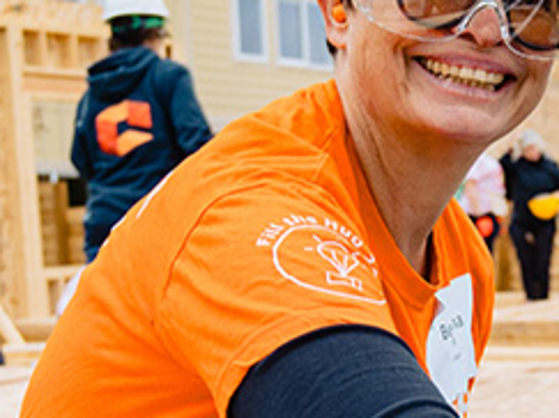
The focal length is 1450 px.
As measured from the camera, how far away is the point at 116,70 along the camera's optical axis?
6.97m

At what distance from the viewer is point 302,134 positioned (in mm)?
1371

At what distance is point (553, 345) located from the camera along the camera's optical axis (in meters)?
10.3

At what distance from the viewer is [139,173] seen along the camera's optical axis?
22.8 ft

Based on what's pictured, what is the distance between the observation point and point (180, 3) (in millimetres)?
23682

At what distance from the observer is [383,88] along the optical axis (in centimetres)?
140

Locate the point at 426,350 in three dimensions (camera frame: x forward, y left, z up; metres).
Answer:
(1.49, -0.16, -0.15)

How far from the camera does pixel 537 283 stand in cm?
1398

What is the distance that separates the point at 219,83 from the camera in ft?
77.6

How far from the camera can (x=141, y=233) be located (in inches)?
50.3
